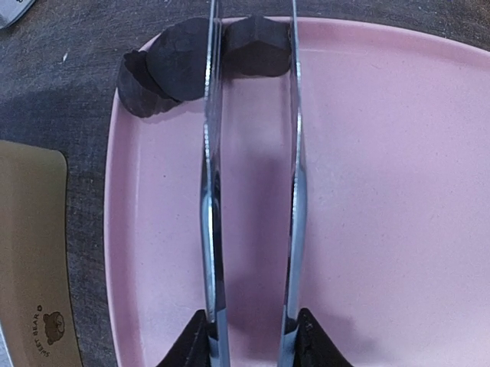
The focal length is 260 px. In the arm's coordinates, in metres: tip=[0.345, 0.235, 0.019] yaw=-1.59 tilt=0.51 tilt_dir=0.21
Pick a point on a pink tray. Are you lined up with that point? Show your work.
Pink tray: pixel (383, 191)
Going straight down, the gripper lands at: (254, 314)
Error right in the image ≈ 0.053 m
Error up in the image ≈ 0.050 m
Image right, in the arm's axes = (cos(yaw), sin(yaw)) = (cos(-1.59), sin(-1.59)) = (-0.019, -1.000)
Image up, in the arm's axes = (-sin(yaw), cos(yaw)) = (1.000, -0.019)
Move = error right × image right + error up × image up = 0.053 × (-0.019, -1.000) + 0.050 × (1.000, -0.019) = (0.049, -0.054) m
Goal = tip + move = (0.345, 0.235) + (0.049, -0.054) = (0.394, 0.181) m
Length of the move = √(0.049² + (-0.054)²) = 0.073 m
Lined up (within 0.02 m)? 0.073 ≥ 0.02, so no
